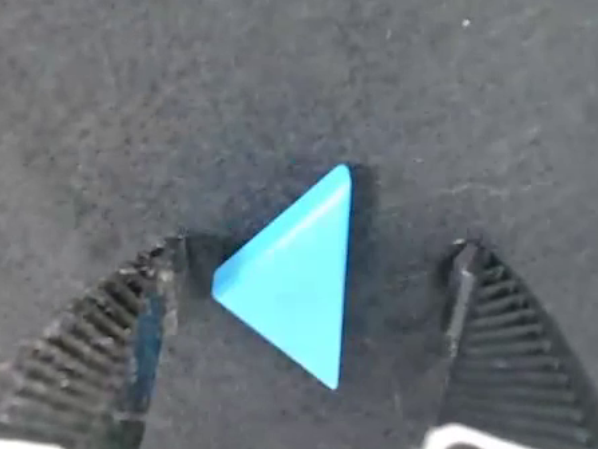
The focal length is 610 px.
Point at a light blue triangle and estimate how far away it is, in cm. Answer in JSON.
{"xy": [293, 276], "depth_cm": 11.7}
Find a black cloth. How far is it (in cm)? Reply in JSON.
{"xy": [70, 26], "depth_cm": 10.3}
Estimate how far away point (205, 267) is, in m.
0.125
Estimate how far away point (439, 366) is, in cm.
13.5
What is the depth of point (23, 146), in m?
0.114
